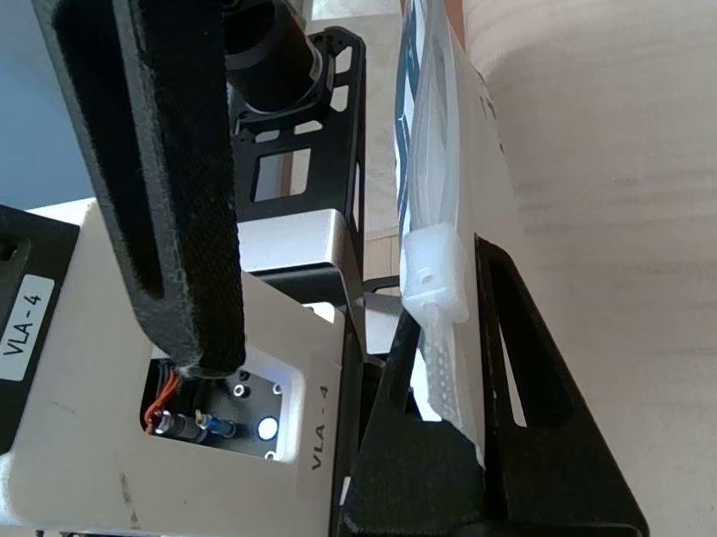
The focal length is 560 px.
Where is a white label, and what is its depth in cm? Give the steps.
Pixel: (34, 297)
Opposite edges: (5, 379), (39, 276)
Apparent size = sqrt((39 - 5)^2 + (379 - 276)^2) = 108 px
True size: about 4.0 cm
Distance = focal length * true size / apparent size = 560 * 4.0 / 108 = 20.7 cm
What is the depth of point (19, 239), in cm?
21.8
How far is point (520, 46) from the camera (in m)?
0.278
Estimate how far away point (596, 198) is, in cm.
22.6
